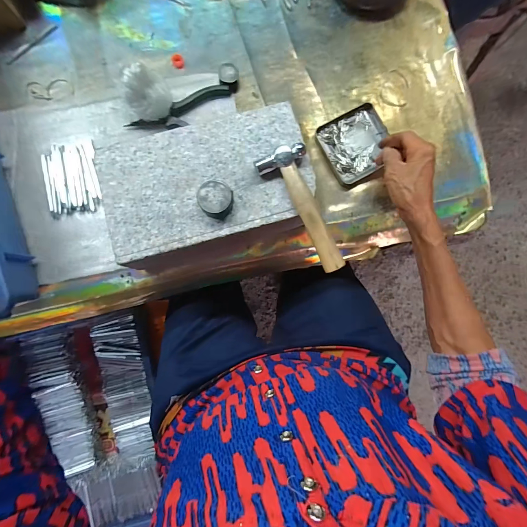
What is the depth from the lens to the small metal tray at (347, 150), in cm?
42.4
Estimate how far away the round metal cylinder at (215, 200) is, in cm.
32.2
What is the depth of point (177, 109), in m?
0.363
